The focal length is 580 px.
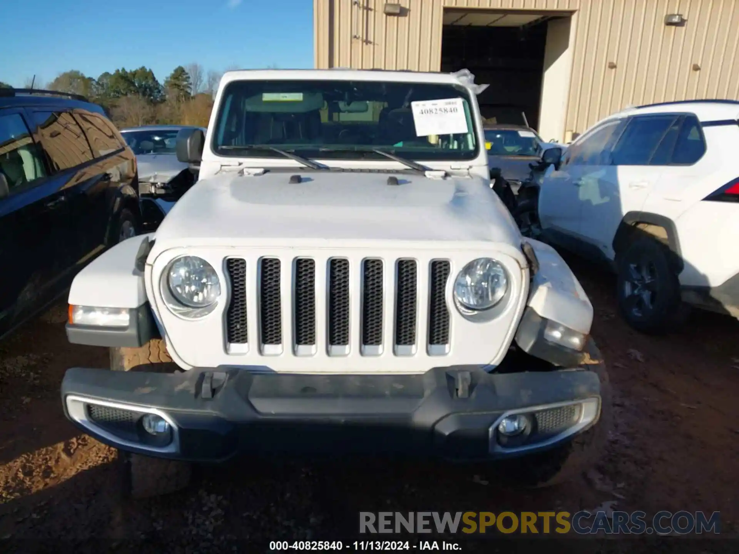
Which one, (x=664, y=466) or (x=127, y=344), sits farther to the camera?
(x=664, y=466)

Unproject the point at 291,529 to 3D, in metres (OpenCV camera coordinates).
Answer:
(-0.35, 1.14, 2.62)

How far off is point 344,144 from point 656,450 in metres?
2.49

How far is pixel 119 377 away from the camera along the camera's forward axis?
223 centimetres

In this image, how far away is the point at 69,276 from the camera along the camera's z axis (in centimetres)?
448

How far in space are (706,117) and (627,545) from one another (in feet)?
10.8

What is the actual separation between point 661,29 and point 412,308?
14.7 meters

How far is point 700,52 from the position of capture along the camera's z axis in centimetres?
1402

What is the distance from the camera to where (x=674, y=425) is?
352cm

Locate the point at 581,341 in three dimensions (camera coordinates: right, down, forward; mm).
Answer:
(852, 259, 2340)

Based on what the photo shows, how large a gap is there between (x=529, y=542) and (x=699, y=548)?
732 millimetres

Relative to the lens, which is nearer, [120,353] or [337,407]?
[337,407]

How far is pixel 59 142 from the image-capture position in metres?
4.73

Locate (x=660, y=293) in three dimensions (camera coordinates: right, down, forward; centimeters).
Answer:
(224, 13, 448)

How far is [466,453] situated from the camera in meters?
2.19

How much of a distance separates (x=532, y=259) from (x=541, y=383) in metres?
0.49

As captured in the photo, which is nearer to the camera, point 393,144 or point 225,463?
point 225,463

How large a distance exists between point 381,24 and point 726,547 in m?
12.6

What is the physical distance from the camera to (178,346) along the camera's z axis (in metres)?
2.34

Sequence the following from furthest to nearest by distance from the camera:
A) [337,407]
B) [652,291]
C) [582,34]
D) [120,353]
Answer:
[582,34] > [652,291] > [120,353] > [337,407]

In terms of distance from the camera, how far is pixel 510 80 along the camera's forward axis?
23.5 m

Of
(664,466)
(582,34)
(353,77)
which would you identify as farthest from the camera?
(582,34)

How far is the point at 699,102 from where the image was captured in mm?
4633
